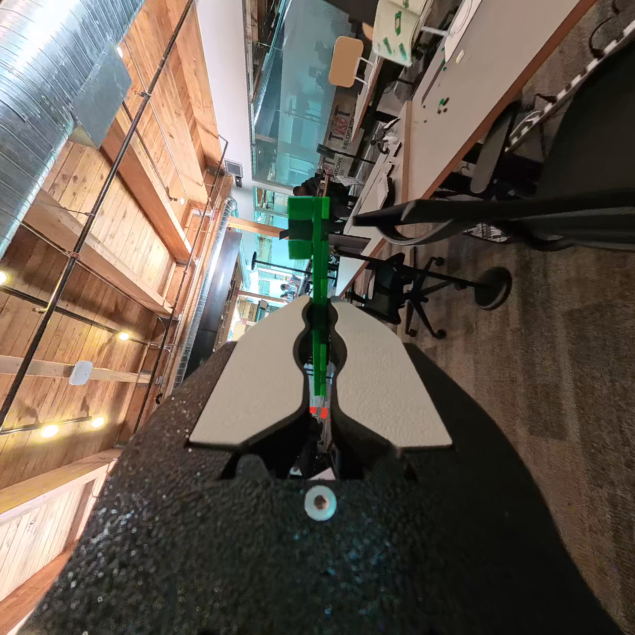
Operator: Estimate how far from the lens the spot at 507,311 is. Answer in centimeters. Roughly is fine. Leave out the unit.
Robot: 136
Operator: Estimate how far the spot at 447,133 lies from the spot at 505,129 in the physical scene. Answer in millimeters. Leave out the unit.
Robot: 282
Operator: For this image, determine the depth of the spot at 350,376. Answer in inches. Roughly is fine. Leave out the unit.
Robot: 3
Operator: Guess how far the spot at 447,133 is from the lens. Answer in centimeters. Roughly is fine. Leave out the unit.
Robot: 98
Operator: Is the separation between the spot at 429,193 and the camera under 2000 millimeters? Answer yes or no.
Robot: Yes
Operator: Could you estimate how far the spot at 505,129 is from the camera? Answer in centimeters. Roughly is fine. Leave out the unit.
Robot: 74
